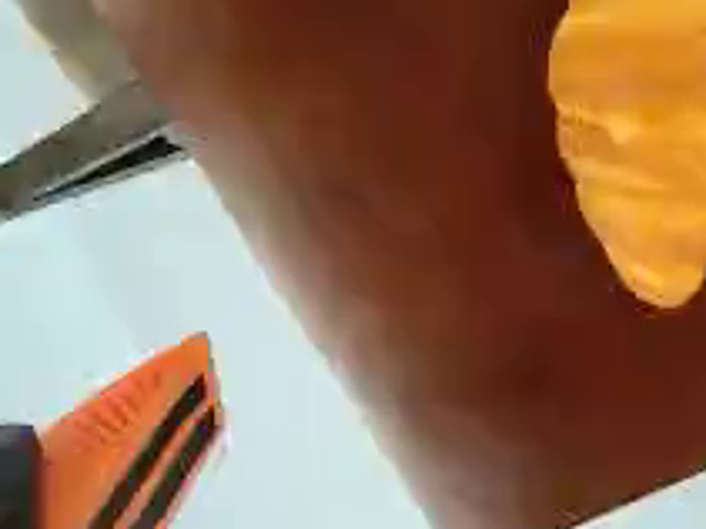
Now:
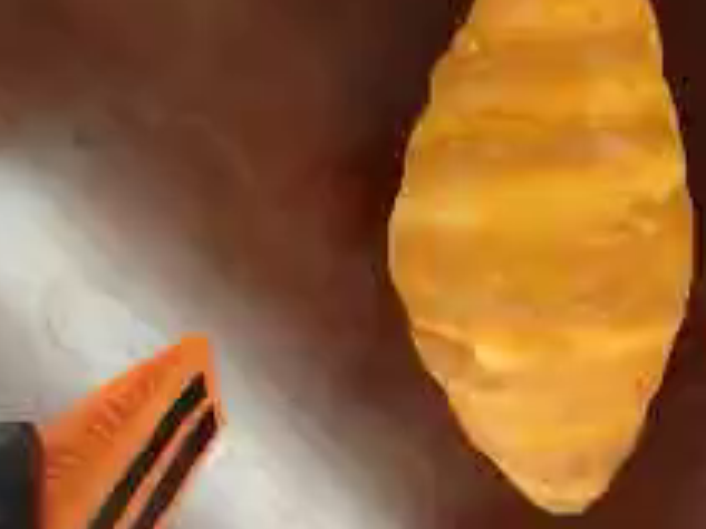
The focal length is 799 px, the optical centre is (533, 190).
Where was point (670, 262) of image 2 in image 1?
out of view
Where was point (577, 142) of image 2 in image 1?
out of view
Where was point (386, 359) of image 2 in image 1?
[529, 179]
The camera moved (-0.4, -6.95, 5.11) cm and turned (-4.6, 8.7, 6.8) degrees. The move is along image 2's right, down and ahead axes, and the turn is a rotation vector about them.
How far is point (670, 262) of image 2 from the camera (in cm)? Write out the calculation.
Match in image 1: out of view, so can't triangulate
Depth by eye ≈ 17.0 cm
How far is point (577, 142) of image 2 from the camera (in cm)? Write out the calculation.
Match in image 1: out of view, so can't triangulate
Depth by eye ≈ 15.9 cm
